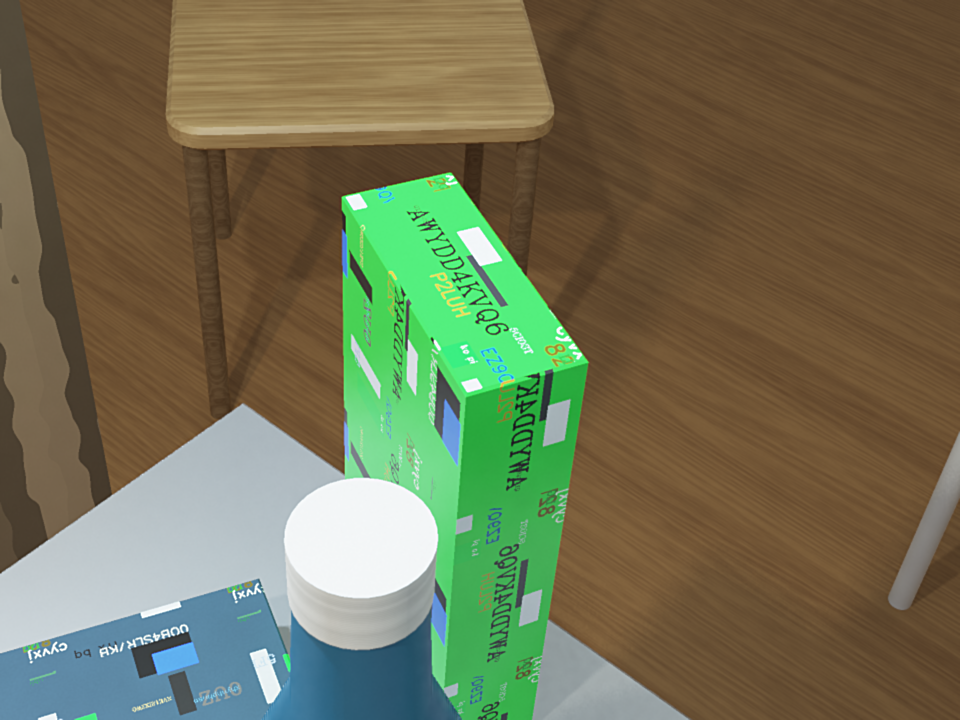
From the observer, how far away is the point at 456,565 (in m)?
0.415

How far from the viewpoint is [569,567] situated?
5.525 ft

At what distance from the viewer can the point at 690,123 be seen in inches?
94.75

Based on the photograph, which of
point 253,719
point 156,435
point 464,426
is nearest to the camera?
point 464,426

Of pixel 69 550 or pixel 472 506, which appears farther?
pixel 69 550

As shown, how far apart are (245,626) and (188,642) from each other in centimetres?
2.1

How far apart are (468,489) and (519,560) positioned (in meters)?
0.046

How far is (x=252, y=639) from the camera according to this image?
1.608ft

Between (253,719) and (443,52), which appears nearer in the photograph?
(253,719)

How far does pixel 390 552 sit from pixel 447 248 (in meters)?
0.156

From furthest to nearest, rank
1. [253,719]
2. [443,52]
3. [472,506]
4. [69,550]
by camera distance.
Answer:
1. [443,52]
2. [69,550]
3. [253,719]
4. [472,506]

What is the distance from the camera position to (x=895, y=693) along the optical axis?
1.581 m

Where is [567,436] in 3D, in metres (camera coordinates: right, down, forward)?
(0.025, 0.022, 0.396)

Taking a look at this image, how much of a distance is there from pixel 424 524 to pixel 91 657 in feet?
0.823

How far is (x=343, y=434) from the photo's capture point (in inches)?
71.73

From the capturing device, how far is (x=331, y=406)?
185.8 cm

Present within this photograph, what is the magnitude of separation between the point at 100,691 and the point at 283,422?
136.7 centimetres

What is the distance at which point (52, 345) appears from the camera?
27.82 inches

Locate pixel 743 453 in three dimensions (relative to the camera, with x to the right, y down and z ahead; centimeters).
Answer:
(35.1, 12.5, 184.0)

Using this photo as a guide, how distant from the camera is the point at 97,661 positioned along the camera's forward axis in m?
0.480

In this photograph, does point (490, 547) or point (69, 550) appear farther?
point (69, 550)

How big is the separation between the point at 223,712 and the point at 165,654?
32 mm

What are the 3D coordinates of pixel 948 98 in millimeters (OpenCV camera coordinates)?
(853, -476, 2517)
